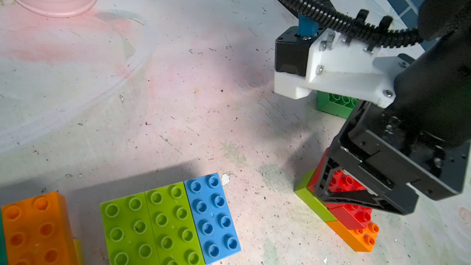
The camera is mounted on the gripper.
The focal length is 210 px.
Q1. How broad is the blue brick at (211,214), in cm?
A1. 3.1

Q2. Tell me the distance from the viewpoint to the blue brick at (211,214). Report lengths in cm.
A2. 17.5

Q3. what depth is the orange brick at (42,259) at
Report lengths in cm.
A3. 13.7

